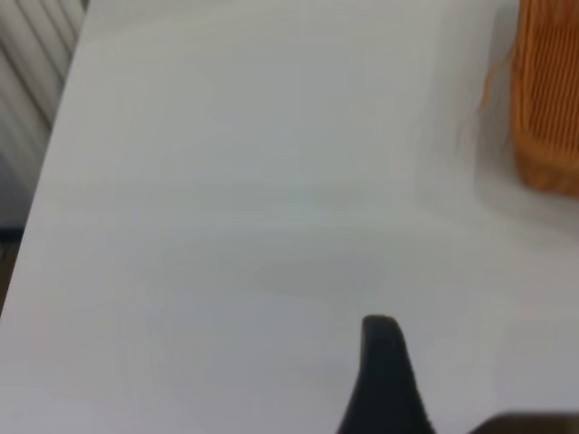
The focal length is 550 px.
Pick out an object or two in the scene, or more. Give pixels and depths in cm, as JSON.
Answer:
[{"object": "brown basket", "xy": [547, 99], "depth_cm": 60.3}]

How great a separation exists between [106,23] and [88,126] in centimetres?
16.4

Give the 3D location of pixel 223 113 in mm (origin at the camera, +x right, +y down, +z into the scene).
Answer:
(-82, -125, 627)

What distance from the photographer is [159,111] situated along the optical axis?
632mm

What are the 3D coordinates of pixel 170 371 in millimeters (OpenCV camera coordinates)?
(-109, 129, 487)

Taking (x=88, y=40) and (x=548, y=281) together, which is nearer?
(x=548, y=281)

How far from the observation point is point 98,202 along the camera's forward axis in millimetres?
576

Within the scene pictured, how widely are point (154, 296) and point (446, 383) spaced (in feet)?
0.896

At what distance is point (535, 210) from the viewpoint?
1.795ft

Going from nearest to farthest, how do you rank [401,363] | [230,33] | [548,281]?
[401,363] → [548,281] → [230,33]

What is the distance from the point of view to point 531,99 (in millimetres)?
604

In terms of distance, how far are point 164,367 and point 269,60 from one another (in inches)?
14.82

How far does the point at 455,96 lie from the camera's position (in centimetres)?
62.4

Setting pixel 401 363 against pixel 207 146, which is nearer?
pixel 401 363

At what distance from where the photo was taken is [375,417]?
0.087 m

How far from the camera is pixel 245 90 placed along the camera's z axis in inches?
25.29

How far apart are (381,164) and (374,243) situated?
0.096 meters

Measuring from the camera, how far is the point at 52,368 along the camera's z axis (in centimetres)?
49.3
